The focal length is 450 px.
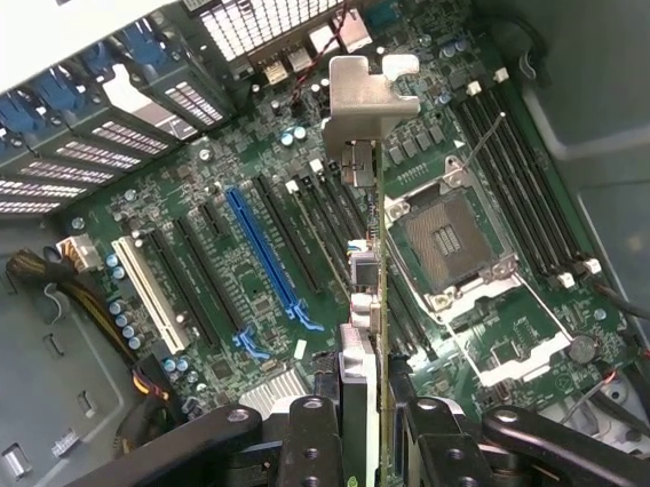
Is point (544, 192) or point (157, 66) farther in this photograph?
point (544, 192)

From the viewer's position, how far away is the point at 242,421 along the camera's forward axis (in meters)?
0.10

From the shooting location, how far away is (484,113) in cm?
30.5

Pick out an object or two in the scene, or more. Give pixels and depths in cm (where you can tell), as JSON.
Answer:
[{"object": "gpu", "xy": [366, 256]}, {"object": "CPU socket", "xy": [444, 237], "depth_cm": 31.0}]

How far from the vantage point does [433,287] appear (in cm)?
31.2

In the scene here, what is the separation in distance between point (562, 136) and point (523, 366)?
0.15 meters

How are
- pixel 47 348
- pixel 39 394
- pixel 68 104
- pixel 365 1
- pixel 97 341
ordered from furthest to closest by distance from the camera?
1. pixel 97 341
2. pixel 365 1
3. pixel 47 348
4. pixel 39 394
5. pixel 68 104

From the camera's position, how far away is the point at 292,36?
273 millimetres

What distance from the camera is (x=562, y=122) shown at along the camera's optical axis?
28.4 centimetres

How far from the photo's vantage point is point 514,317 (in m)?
0.32

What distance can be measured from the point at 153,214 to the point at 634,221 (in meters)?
0.30

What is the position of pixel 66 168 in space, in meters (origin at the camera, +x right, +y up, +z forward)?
(-0.140, 0.041, 0.246)

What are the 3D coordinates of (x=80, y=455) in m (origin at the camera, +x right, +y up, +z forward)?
(-0.128, -0.111, 0.238)

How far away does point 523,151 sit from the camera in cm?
30.7

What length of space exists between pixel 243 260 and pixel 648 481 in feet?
0.86

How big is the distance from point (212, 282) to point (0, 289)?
0.390 ft

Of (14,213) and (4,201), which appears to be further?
(14,213)

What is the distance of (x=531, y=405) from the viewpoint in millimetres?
320
